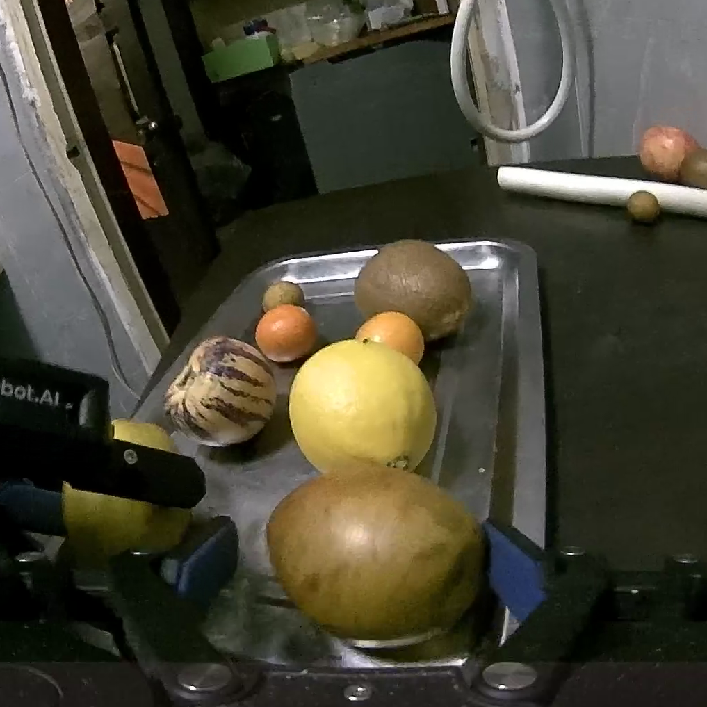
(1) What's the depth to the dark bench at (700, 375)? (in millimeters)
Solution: About 216 millimeters
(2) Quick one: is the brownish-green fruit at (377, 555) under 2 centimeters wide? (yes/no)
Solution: No
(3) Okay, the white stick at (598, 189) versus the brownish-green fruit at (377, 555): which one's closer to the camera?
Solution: The brownish-green fruit
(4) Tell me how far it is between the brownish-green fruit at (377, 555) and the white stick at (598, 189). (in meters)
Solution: About 0.384 meters
